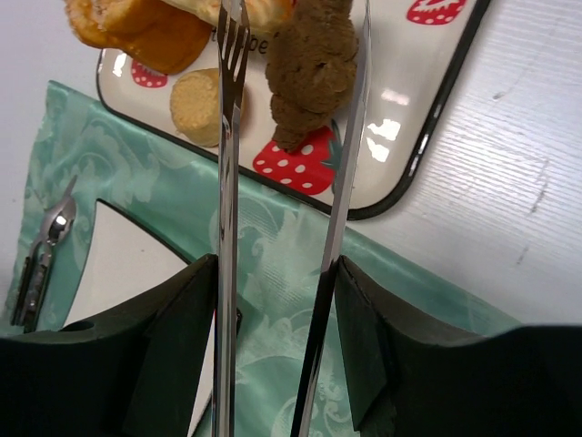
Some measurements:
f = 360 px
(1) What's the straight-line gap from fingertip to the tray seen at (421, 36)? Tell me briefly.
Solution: About 19.2 cm from the tray seen at (421, 36).
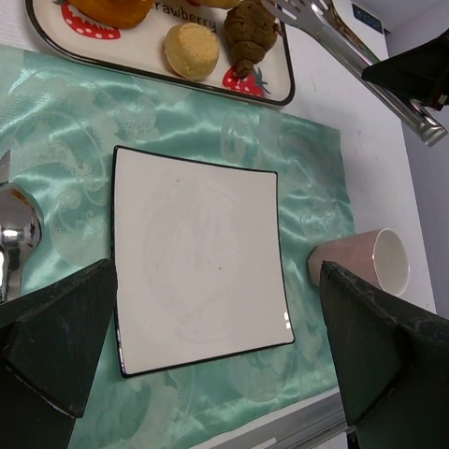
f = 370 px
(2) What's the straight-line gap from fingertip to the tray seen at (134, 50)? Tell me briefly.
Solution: About 34.3 cm from the tray seen at (134, 50).
